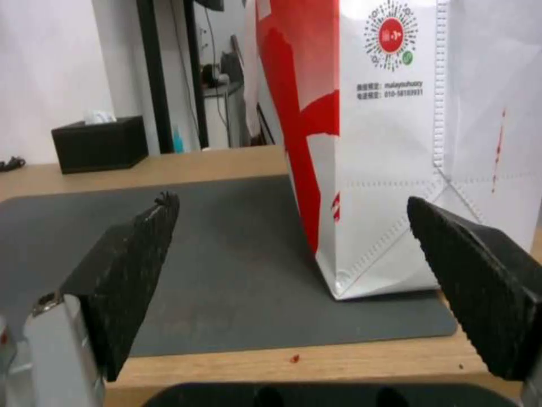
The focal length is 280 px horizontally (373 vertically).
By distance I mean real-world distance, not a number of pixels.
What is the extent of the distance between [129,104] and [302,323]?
896mm

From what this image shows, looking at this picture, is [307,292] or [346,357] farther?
[307,292]

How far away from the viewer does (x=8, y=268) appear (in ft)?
1.309

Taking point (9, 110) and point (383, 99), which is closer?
point (383, 99)

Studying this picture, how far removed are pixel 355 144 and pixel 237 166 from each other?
0.465m

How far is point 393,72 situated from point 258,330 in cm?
22.3

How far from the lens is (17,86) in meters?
0.821

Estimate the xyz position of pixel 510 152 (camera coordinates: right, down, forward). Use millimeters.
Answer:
(221, -35, 252)

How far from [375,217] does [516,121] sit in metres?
0.138

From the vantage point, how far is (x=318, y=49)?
0.848 feet

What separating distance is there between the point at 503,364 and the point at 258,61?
29.7 centimetres

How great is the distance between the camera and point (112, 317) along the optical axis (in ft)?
0.246

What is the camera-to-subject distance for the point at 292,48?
0.280 m

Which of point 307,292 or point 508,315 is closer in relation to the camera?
point 508,315

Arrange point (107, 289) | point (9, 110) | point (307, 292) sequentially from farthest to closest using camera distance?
point (9, 110) > point (307, 292) > point (107, 289)

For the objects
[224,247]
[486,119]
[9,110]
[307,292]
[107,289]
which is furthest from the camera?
[9,110]

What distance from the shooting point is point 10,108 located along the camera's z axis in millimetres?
838

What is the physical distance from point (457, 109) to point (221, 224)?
0.339 m

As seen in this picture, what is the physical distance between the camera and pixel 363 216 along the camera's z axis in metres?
0.273

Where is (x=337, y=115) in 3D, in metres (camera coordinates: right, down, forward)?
(0.061, -0.062, 0.258)

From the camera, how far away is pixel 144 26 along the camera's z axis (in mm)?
892

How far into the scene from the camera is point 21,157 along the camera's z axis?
2.886ft

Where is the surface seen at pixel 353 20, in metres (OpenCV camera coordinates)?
(0.072, -0.121, 0.242)
